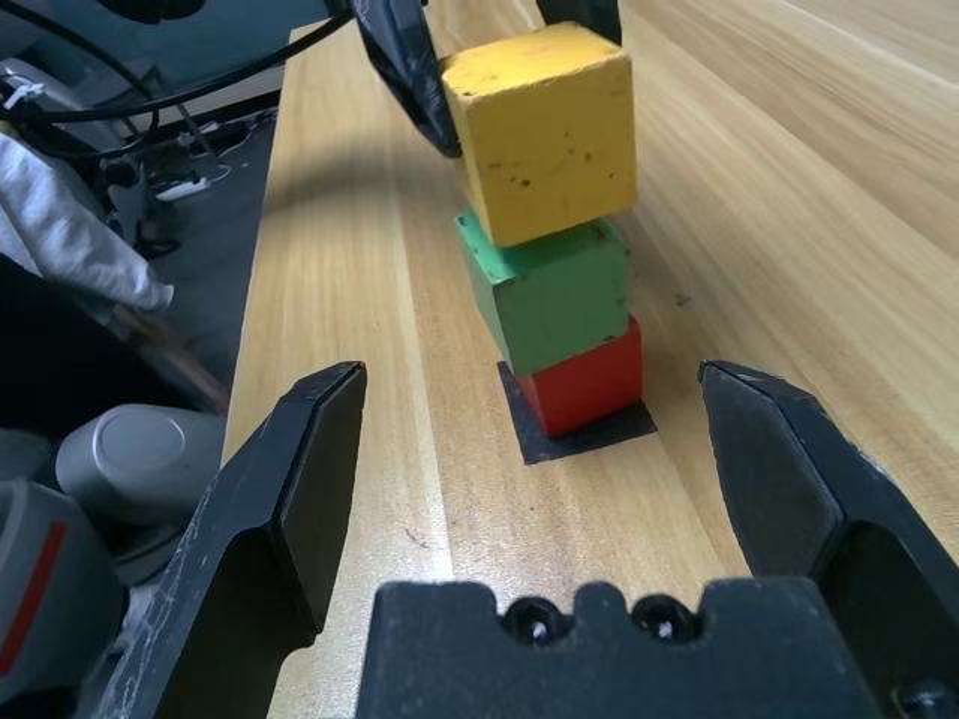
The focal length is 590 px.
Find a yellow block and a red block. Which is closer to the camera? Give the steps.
Yellow block: at (541, 101), depth ≈ 13.2 cm
Red block: at (597, 382), depth ≈ 20.5 cm
Comparison: 13.2 < 20.5
Closer to the camera: yellow block
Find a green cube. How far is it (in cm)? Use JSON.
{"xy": [550, 292], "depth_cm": 16.9}
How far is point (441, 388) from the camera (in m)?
0.246
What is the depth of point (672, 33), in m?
0.447
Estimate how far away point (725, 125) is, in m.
0.341
